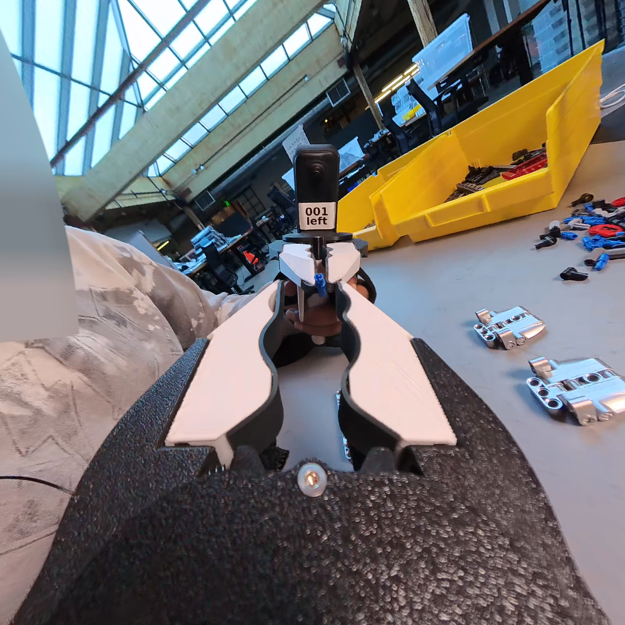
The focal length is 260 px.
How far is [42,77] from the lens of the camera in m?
3.983

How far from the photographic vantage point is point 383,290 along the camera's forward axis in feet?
1.247

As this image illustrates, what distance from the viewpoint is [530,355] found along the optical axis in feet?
0.596

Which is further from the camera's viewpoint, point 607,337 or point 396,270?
point 396,270

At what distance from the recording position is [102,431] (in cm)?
23.0

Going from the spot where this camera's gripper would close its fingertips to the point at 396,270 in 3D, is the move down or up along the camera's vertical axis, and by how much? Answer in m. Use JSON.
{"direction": "up", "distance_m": 0.051}

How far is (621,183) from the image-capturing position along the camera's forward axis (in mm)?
268

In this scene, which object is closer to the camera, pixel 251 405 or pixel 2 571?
pixel 251 405

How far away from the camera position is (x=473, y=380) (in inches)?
7.51

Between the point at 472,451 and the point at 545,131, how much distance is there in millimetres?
626

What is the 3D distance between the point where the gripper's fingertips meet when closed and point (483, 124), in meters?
0.581

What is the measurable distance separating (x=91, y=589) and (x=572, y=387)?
21.0 centimetres

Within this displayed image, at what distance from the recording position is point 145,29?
4.414 m

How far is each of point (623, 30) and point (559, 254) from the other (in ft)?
19.809

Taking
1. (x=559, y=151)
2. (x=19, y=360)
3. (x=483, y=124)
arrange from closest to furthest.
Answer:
(x=19, y=360), (x=559, y=151), (x=483, y=124)

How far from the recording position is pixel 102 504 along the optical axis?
0.169 ft

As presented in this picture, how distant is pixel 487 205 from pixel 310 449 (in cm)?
34.3

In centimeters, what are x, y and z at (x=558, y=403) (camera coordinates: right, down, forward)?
(13.5, 5.0, 14.4)

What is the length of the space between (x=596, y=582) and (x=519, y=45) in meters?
3.705

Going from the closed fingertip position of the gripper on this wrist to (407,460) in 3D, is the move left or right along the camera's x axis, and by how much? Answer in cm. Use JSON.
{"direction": "right", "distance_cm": 2.2}

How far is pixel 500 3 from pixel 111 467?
7729 millimetres

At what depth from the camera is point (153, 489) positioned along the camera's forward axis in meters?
0.054

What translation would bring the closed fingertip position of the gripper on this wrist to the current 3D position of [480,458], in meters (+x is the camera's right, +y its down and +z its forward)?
(0.038, 0.048, -0.093)

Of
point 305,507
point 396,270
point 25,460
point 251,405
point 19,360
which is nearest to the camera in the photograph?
point 305,507

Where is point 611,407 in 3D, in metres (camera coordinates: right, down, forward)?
(0.150, 0.048, 0.131)

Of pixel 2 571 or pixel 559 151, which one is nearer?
pixel 2 571

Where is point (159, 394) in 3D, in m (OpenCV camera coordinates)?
(-0.043, 0.023, 0.074)
